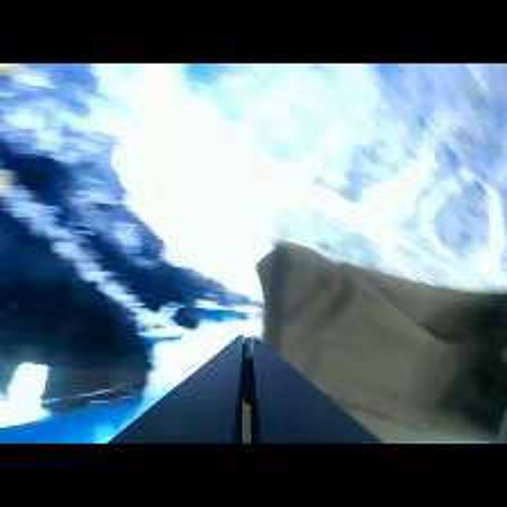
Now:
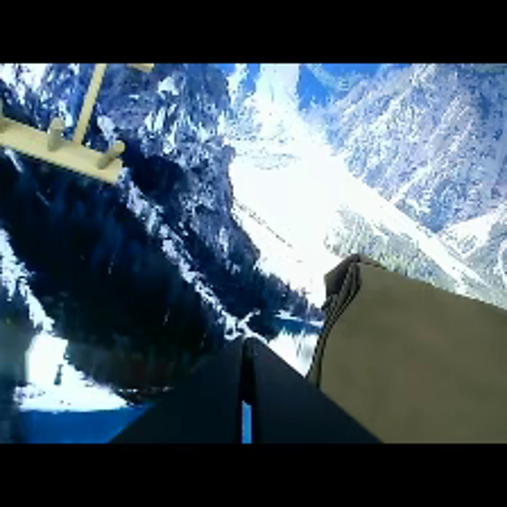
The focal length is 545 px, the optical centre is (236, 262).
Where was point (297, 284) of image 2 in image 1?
[220, 272]
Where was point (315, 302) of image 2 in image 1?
[242, 288]
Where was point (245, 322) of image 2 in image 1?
[170, 317]
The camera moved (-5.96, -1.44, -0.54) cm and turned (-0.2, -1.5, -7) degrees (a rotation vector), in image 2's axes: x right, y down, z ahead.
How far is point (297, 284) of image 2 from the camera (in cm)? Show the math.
Match in image 1: (220, 272)
Lens distortion: small
Without the rotation = (220, 272) rotated by (0.2, 1.5, 7) degrees = (233, 269)
Disparity in x = 233 - 297 = -64 px
Pixels from centre = 233 - 236 = -3 px
Depth = (focal length * move right - pixels from centre * move ahead) / disparity = (545 * (-5.96) - (-3) * (-0.54)) / (-64) = (-3248.2 - 1.62) / (-64) = -3249.82 / (-64) = 50.8 cm
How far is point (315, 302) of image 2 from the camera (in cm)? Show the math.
Match in image 1: (242, 288)
Lens distortion: small
Without the rotation = (242, 288) rotated by (0.2, 1.5, 7) degrees = (253, 288)
Disparity in x = 253 - 315 = -62 px
Pixels from centre = 253 - 236 = 17 px
Depth = (focal length * move right - pixels from centre * move ahead) / disparity = (545 * (-5.96) - 17 * (-0.54)) / (-62) = (-3248.2 - (-9.18)) / (-62) = -3239.02 / (-62) = 52.2 cm
